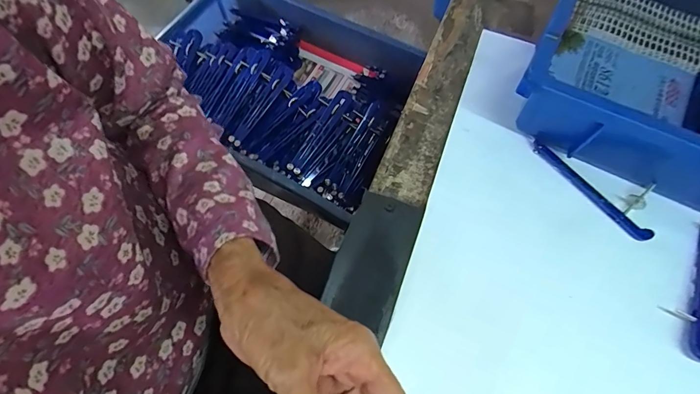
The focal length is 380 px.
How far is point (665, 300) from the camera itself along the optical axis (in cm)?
30.0

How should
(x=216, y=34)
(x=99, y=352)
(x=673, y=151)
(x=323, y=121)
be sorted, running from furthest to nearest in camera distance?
(x=216, y=34), (x=323, y=121), (x=673, y=151), (x=99, y=352)

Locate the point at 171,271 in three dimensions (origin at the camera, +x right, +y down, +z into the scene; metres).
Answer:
(-0.124, 0.052, 0.267)

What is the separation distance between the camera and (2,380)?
0.580 feet

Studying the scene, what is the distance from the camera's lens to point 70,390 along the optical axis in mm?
206

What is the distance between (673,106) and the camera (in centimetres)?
37.4

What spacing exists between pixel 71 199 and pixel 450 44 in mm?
378

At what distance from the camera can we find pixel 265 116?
499 mm

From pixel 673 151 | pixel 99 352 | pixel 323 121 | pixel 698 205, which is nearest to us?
pixel 99 352

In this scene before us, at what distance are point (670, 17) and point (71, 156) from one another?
1.858 ft

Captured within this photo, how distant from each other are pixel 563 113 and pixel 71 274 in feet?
1.13

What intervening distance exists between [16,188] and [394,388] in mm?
202

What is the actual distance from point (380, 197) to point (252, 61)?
11.70 inches

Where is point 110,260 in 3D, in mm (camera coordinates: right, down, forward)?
(-124, 33, 198)

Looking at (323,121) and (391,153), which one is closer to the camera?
(391,153)

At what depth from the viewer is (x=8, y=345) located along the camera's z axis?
0.18m

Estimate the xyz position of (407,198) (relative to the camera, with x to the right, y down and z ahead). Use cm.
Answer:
(4.9, 0.1, 32.9)

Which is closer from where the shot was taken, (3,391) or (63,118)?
(3,391)

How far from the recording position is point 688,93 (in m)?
0.38

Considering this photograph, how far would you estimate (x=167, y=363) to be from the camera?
0.882ft

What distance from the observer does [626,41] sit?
412 mm

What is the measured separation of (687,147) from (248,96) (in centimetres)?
45.1

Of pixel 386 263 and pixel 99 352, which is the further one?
pixel 386 263
